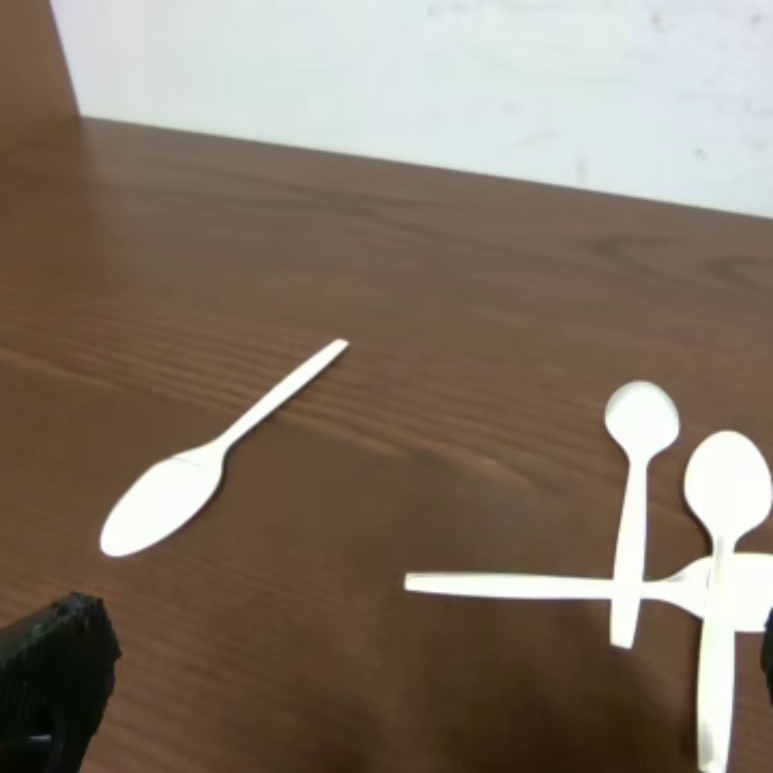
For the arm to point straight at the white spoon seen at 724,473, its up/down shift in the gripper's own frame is 10.5cm down.
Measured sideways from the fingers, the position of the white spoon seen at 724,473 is 13.6cm right.
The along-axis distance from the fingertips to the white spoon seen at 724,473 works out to 20.1cm.
